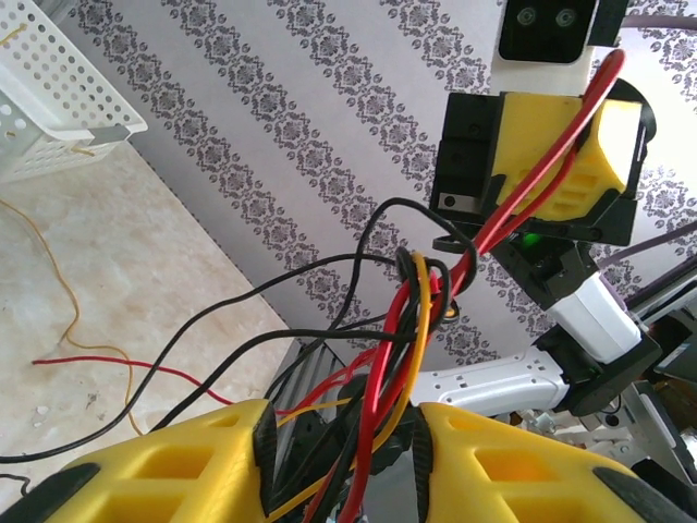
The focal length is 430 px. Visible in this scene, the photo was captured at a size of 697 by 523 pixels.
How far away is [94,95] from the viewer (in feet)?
1.765

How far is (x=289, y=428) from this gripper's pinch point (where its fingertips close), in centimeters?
47.4

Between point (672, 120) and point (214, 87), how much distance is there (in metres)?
0.736

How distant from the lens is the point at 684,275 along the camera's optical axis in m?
0.681

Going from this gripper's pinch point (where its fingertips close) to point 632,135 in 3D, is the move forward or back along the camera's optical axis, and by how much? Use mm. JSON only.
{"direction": "forward", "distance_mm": 64}

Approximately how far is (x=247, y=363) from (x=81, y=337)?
8.70 inches

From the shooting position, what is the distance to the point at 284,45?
2.278 ft

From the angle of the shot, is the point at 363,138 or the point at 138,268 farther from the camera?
the point at 363,138

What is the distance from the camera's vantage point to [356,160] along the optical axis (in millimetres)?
724

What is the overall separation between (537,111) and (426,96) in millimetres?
577

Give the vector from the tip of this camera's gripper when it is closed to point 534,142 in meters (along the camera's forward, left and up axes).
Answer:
(0.066, -0.072, 0.080)

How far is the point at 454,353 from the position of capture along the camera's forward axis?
2.568 ft

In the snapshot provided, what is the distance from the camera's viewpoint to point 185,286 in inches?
21.39

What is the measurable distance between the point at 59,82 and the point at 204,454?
2.047ft

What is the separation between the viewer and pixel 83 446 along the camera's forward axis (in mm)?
302

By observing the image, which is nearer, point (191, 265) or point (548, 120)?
point (548, 120)

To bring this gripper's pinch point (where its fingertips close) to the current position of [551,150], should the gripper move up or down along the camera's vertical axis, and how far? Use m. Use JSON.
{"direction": "up", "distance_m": 0.073}

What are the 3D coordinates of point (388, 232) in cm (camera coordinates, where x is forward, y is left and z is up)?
(74.3, -8.1, 5.6)

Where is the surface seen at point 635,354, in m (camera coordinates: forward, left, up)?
(0.412, -0.286, -0.087)

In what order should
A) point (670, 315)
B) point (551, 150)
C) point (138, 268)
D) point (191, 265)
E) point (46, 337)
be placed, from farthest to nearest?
point (670, 315) → point (191, 265) → point (138, 268) → point (46, 337) → point (551, 150)

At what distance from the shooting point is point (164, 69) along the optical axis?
72.0 cm

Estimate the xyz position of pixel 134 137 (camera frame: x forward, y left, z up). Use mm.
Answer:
(750, 364, 224)

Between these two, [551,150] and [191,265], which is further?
[191,265]

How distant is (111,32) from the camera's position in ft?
2.346

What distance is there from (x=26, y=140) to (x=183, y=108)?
400 mm

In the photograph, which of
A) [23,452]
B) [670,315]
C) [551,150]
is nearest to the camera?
[551,150]

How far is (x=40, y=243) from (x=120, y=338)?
11.4 centimetres
